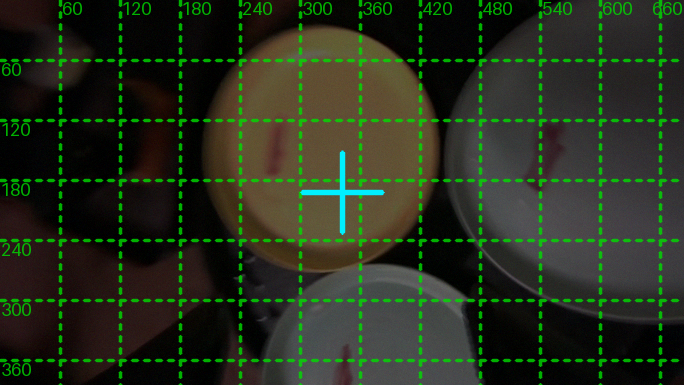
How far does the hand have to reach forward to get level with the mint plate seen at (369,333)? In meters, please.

0.125 m

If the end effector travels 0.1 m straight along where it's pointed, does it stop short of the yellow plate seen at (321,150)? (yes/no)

yes

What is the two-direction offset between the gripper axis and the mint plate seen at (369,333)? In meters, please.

0.023 m to the right, 0.138 m down

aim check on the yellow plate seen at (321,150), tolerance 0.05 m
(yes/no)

yes

